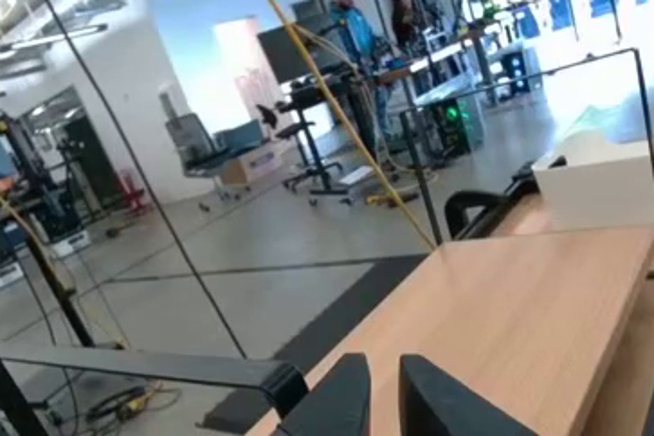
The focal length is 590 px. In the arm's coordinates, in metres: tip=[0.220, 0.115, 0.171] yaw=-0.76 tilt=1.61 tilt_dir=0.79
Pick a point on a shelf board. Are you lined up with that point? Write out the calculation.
Shelf board: at (530, 327)
Going straight down, the gripper lands: below the image
Error right in the image ~ 0.080 m
Error up in the image ~ 0.267 m
Image right, in the arm's axes = (cos(yaw), sin(yaw)) = (cos(-0.76), sin(-0.76)) = (0.725, -0.689)
Image up, in the arm's axes = (-sin(yaw), cos(yaw)) = (0.689, 0.725)
Move = error right * image right + error up * image up = 0.080 * (0.725, -0.689) + 0.267 * (0.689, 0.725) = (0.242, 0.138) m
Target = tip + move = (0.220, 0.115) + (0.242, 0.138) = (0.462, 0.253) m
Distance to move = sqrt(0.242**2 + 0.138**2) = 0.279 m
Lined up (within 0.02 m)? 0.279 >= 0.02, so no
